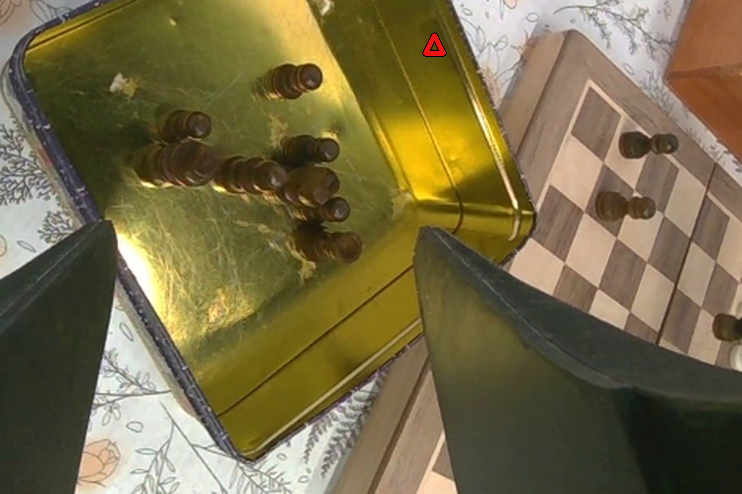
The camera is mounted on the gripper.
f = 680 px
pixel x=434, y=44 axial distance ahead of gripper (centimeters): 14.3
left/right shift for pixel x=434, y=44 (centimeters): 7.0 to the right
